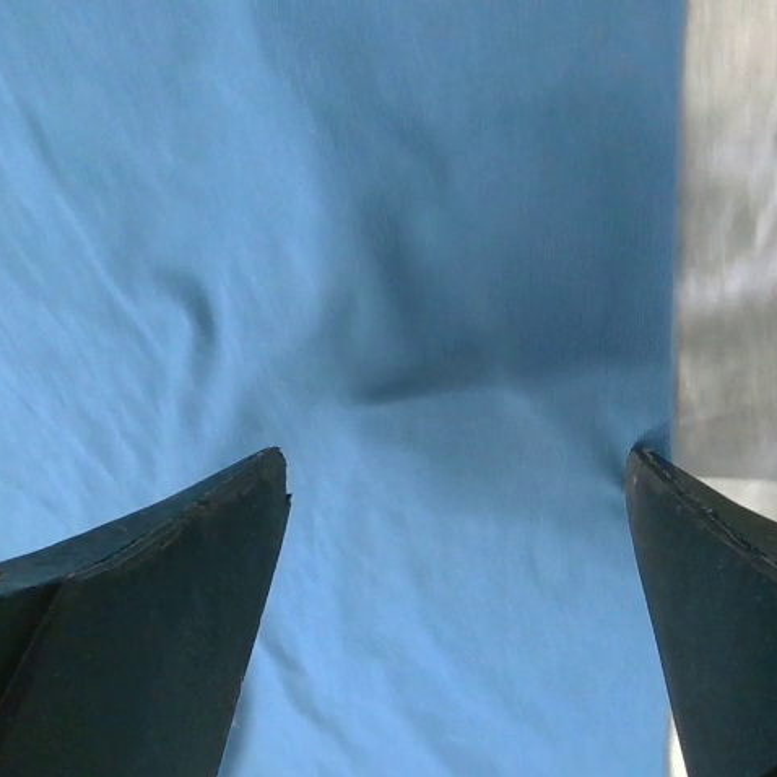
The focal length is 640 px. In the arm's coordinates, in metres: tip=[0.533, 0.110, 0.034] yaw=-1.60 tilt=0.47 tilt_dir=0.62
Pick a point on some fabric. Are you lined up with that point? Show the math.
Fabric: at (355, 234)
Spot straight below the gripper: (470, 439)
Offset right in the picture ≈ -0.025 m
Offset up in the picture ≈ 0.051 m
Picture right, in the arm's axes = (cos(yaw), sin(yaw)) = (cos(-1.60), sin(-1.60)) = (-0.029, -1.000)
Picture up, in the arm's axes = (-sin(yaw), cos(yaw)) = (1.000, -0.029)
Move = offset right × picture right + offset up × picture up = -0.025 × (-0.029, -1.000) + 0.051 × (1.000, -0.029) = (0.052, 0.024) m
Goal = tip + move = (0.533, 0.110) + (0.052, 0.024) = (0.585, 0.134) m
Distance to move = √(0.052² + 0.024²) = 0.057 m
Lined up (within 0.02 m)? 0.057 ≥ 0.02, so no
